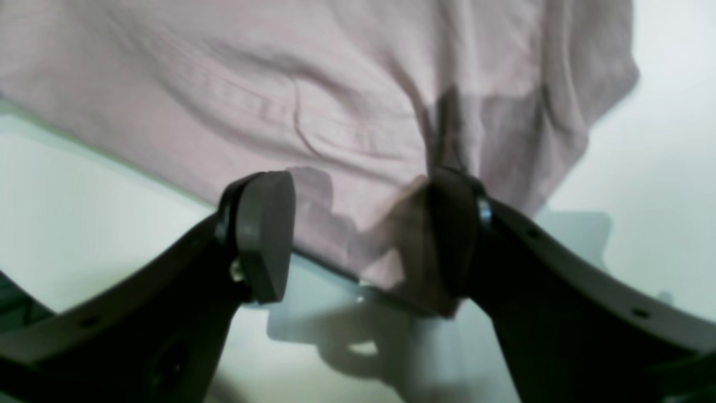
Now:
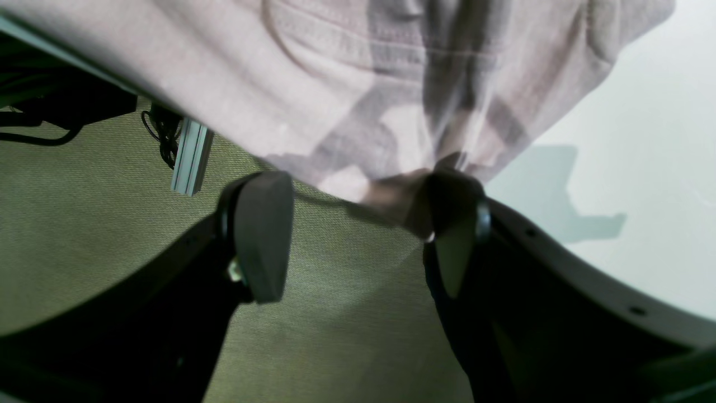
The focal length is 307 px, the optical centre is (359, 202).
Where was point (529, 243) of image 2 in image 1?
on the gripper
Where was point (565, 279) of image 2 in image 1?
on the gripper
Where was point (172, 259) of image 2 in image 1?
on the gripper
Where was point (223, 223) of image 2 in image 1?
on the gripper
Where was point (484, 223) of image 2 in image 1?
on the gripper
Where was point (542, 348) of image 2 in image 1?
on the gripper
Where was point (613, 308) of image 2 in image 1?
on the gripper
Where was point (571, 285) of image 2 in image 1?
on the gripper
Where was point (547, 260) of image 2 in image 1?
on the gripper
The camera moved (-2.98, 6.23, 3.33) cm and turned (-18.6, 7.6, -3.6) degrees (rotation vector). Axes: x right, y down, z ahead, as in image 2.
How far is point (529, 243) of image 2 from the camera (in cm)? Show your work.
In image 1: it moves with the camera, so can't triangulate
Estimated depth ≈ 6.9 cm
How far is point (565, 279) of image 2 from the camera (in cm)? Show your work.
In image 1: it moves with the camera, so can't triangulate
Estimated depth ≈ 5.8 cm
